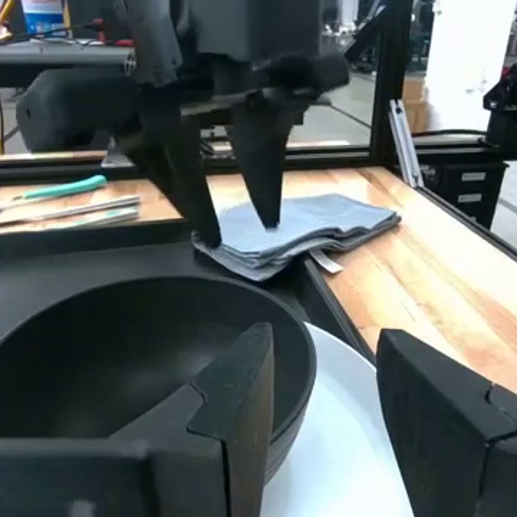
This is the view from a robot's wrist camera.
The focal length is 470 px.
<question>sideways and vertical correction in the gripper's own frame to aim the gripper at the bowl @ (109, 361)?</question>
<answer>left: 11.6 cm and down: 9.7 cm</answer>
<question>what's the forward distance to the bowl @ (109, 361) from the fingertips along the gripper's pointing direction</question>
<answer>14.7 cm</answer>
